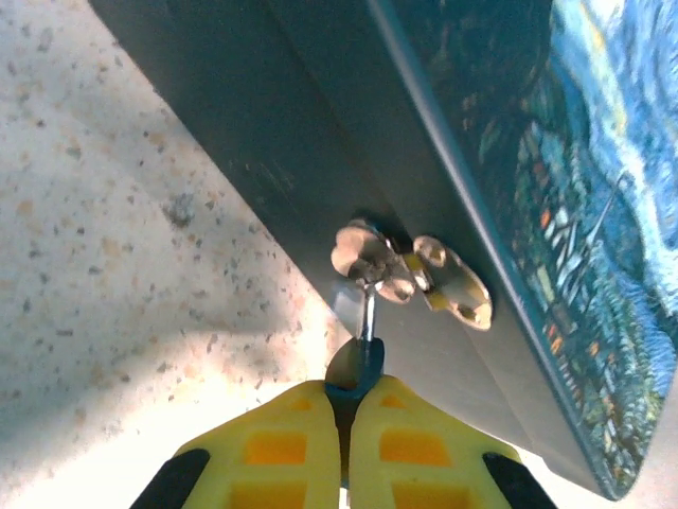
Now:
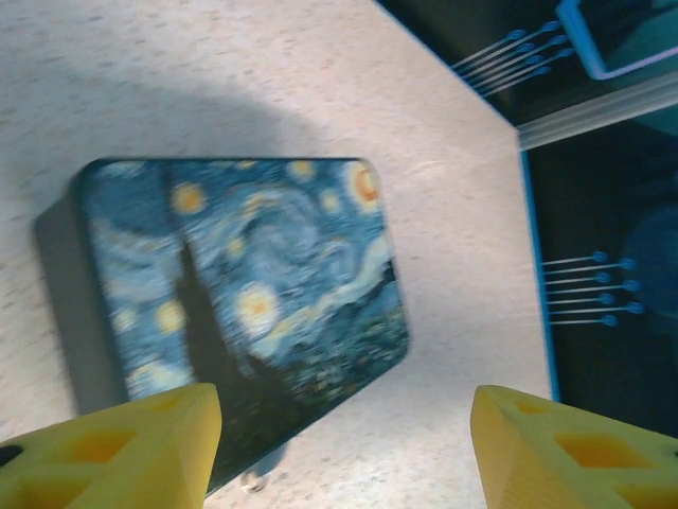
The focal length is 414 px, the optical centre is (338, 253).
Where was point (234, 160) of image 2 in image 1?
out of view
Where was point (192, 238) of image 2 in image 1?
out of view
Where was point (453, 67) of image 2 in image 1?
out of view
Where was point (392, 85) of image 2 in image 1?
out of view
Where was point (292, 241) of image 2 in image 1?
out of view
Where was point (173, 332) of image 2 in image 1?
out of view
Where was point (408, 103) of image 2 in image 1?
out of view
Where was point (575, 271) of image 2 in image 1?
out of view
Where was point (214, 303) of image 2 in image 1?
out of view
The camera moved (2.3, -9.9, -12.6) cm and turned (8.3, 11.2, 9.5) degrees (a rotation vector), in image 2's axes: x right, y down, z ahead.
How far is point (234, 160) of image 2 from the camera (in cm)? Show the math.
In image 1: out of view, so can't triangulate
Depth ≈ 18.5 cm
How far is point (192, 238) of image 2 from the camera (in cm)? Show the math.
In image 1: out of view, so can't triangulate
Depth ≈ 16.3 cm
